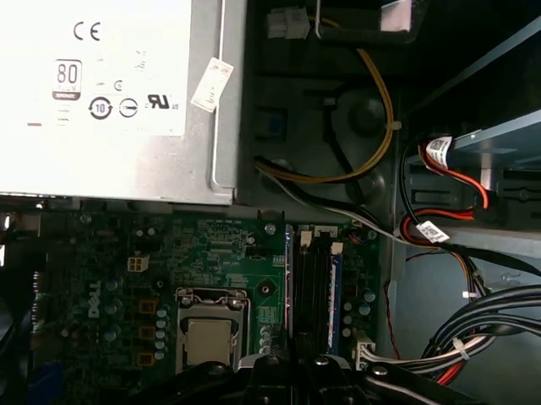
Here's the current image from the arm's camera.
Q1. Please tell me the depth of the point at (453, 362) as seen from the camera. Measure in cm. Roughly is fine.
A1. 18

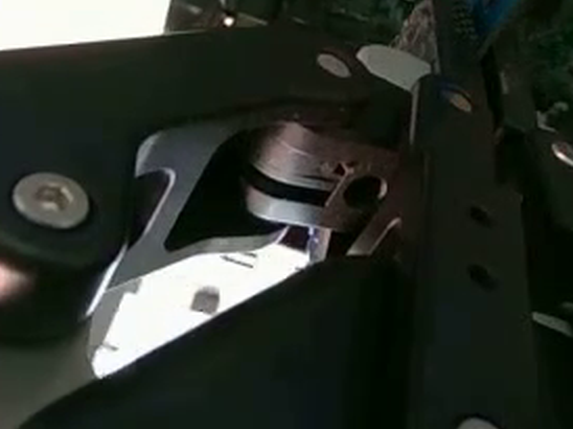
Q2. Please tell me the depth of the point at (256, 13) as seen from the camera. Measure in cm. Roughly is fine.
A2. 38

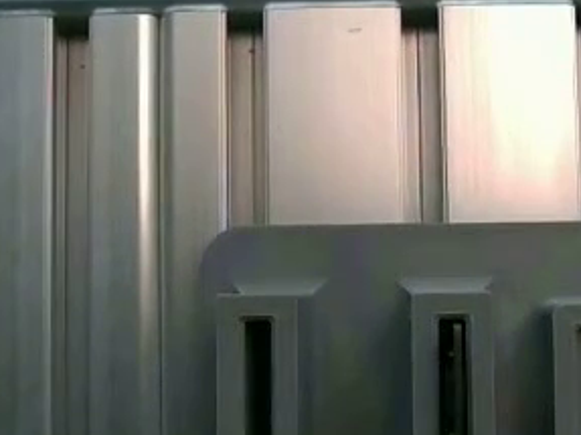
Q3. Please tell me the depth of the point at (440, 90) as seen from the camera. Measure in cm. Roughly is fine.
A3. 18

